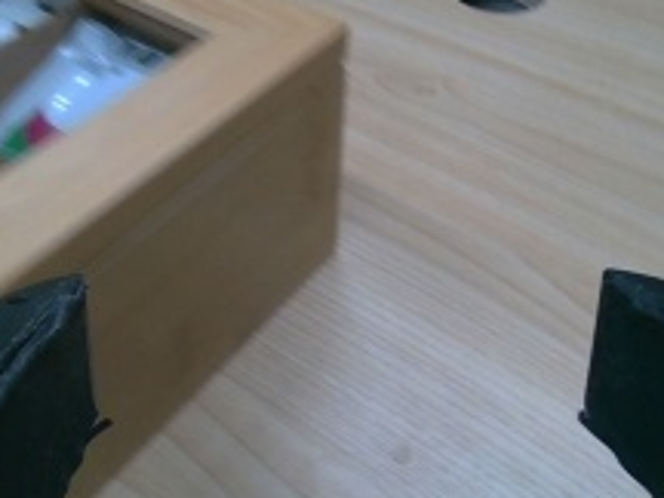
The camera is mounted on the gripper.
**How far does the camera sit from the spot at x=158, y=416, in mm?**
181 millimeters

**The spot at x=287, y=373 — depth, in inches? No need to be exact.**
8 inches

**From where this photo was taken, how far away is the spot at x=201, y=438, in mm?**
185 millimeters

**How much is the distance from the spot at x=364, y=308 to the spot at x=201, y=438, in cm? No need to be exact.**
7 centimeters

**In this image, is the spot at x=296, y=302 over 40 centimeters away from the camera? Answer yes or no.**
No

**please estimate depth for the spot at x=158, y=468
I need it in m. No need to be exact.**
0.18 meters

